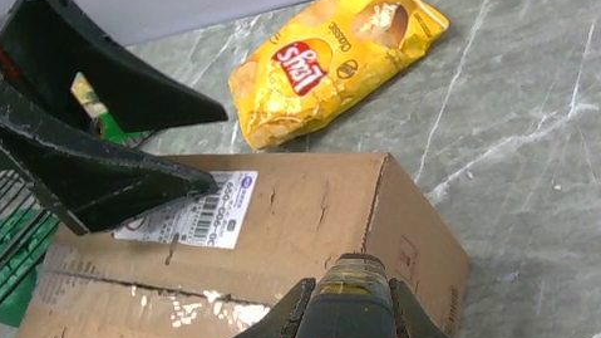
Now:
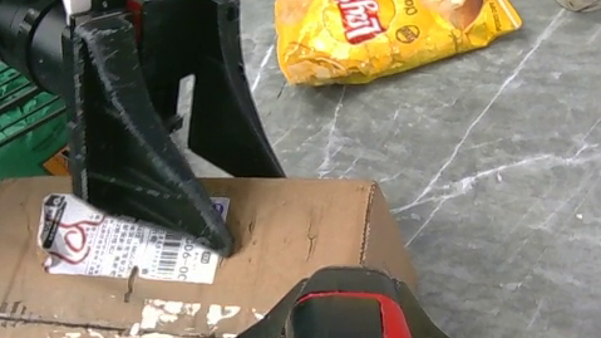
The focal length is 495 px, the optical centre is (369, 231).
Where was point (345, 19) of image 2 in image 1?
[290, 75]
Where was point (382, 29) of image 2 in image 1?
[324, 73]
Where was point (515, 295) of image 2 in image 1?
[515, 286]
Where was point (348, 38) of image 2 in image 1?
[296, 91]
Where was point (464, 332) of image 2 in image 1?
[475, 337]
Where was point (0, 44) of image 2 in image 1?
moved
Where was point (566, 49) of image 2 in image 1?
[501, 31]
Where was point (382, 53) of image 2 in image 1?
[329, 95]
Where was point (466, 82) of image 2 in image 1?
[415, 94]
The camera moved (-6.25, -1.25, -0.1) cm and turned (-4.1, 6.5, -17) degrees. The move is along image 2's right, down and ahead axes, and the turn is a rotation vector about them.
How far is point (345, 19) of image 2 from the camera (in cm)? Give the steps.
Same point in image 1: (290, 75)
Lens distortion: small
Without the rotation = (290, 75) rotated by (4.1, -6.5, 17) degrees = (286, 6)
Parallax in x = 286 - 345 = -59 px
Pixels from centre = 286 - 369 = -83 px
Depth = (focal length · move right - pixels from centre · move ahead) / parallax = (495 · (-6.25) - (-83) · (-0.1)) / (-59) = (-3093.75 - 8.3) / (-59) = -3102.05 / (-59) = 52.6 cm
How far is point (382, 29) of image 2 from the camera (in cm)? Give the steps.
Same point in image 1: (324, 73)
Lens distortion: small
Without the rotation = (324, 73) rotated by (4.1, -6.5, 17) degrees = (321, 16)
Parallax in x = 321 - 382 = -61 px
Pixels from centre = 321 - 369 = -48 px
Depth = (focal length · move right - pixels from centre · move ahead) / parallax = (495 · (-6.25) - (-48) · (-0.1)) / (-61) = (-3093.75 - 4.8) / (-61) = -3098.55 / (-61) = 50.8 cm
